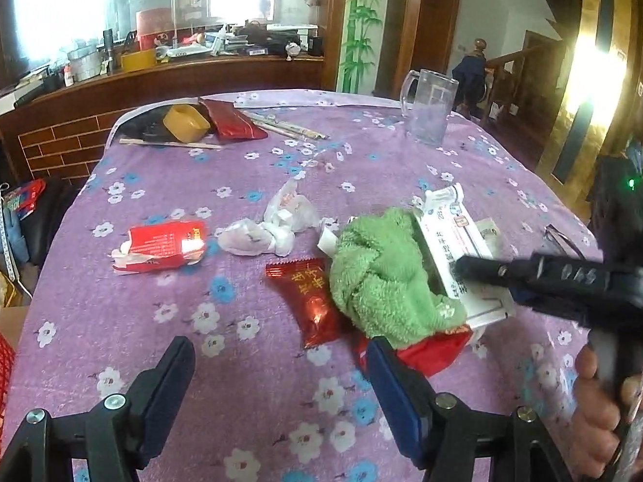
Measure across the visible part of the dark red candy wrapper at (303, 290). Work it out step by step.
Physical size: about 6.8 cm
Opposite edges: (292, 261), (323, 343)
Apparent size = sqrt((323 - 292)^2 + (343 - 261)^2) = 88 px
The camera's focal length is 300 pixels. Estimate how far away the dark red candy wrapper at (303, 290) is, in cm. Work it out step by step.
Depth = focal length * physical size / apparent size = 300 * 6.8 / 88 = 23.2 cm
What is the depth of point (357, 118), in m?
0.58
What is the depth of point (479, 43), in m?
1.82
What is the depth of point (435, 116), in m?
0.48
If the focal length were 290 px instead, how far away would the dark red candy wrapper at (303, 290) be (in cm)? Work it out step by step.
Depth = focal length * physical size / apparent size = 290 * 6.8 / 88 = 22.4 cm
